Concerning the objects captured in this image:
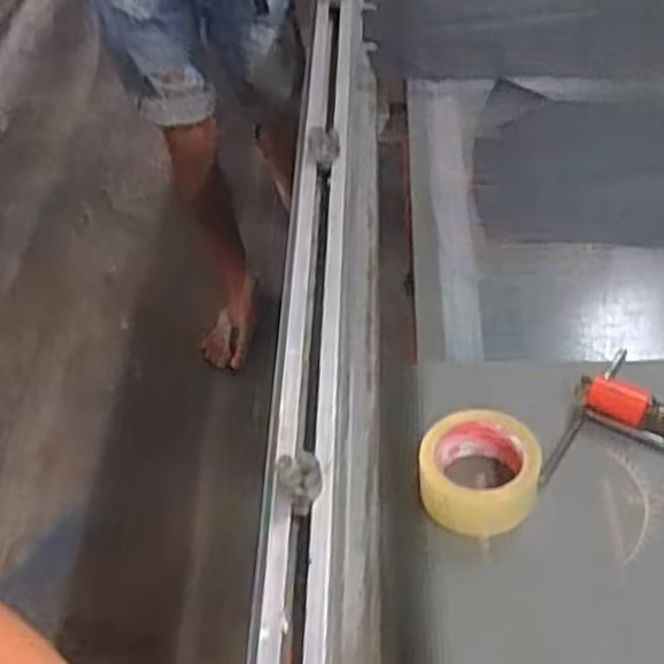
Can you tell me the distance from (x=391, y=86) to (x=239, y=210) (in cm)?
73.0

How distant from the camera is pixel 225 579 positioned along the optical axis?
5.666 feet

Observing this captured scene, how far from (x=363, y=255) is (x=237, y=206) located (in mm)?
940

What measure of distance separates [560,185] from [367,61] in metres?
0.379

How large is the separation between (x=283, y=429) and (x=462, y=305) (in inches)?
9.92

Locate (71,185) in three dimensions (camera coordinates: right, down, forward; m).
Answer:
(-0.580, -0.318, 2.215)

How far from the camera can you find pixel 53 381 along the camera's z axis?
1980 millimetres

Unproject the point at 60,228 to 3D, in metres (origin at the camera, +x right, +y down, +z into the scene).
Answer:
(-0.592, -0.216, 2.149)

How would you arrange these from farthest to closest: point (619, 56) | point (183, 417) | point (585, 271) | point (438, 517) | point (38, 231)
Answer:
point (38, 231), point (183, 417), point (619, 56), point (585, 271), point (438, 517)

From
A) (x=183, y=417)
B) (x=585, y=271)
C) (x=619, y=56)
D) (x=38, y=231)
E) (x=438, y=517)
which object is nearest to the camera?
(x=438, y=517)

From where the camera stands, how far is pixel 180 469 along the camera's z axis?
187.0 centimetres

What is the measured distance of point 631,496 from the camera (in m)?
0.727

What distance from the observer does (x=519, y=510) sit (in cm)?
71.4

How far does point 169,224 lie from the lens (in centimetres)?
204.5

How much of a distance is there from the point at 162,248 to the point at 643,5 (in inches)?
44.17

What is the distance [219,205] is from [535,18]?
2.695ft

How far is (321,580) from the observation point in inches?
26.90

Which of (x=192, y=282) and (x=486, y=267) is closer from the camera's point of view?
(x=486, y=267)

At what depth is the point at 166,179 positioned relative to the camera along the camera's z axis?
7.055ft

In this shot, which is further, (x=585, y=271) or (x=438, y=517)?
(x=585, y=271)

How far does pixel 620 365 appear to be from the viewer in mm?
833

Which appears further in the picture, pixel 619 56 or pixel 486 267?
pixel 619 56

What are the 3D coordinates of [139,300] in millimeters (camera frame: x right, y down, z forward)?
(-402, -55, 2010)
